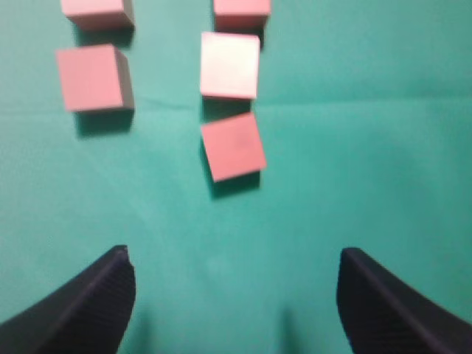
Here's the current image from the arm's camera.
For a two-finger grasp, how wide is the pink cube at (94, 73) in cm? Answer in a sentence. A grasp on the pink cube at (94, 73) requires a jaw opening of about 3.6 centimetres.
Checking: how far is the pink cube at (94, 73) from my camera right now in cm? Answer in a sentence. The estimated depth of the pink cube at (94, 73) from the camera is 18.6 centimetres.
